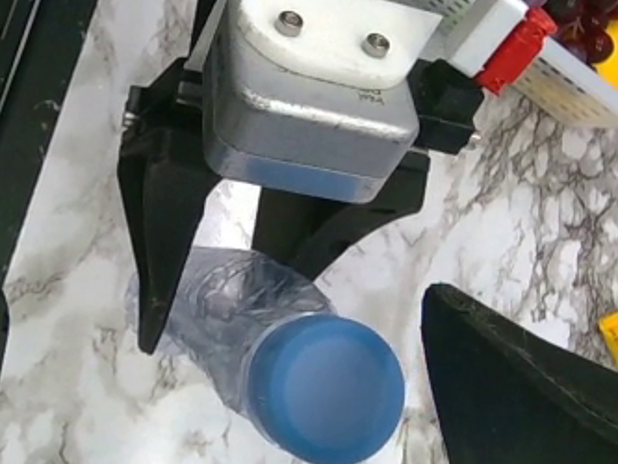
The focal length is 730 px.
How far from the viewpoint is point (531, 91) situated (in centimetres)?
53.0

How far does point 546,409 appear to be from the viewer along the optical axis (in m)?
0.092

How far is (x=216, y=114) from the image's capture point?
0.152 m

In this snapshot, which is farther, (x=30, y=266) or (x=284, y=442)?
(x=30, y=266)

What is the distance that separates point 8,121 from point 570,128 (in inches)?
15.84

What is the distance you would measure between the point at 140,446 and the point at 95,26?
0.272m

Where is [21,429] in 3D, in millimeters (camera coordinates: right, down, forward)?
(-172, 118, 424)

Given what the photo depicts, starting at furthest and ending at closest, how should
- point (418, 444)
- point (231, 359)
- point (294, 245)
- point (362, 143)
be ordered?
point (418, 444)
point (294, 245)
point (231, 359)
point (362, 143)

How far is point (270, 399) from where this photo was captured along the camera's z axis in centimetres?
15.5

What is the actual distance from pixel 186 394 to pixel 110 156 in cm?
15.9

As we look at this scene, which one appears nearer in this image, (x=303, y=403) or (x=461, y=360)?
(x=461, y=360)

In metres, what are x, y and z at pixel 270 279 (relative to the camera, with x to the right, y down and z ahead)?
(-0.014, 0.017, 0.258)

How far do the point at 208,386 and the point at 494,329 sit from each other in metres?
0.363

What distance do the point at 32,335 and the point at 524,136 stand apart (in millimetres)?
370

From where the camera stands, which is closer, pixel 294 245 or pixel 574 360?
pixel 574 360

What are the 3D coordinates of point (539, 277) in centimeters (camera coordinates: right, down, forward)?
(16.2, 3.2, 53.4)

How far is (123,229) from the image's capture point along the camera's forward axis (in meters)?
0.457

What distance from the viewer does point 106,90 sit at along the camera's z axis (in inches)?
18.37

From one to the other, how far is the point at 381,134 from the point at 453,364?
49 millimetres

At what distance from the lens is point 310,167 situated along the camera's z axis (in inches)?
6.17

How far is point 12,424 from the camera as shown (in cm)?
42.2

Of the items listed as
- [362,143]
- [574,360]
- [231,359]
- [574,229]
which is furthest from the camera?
[574,229]

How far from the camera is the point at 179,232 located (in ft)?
0.780
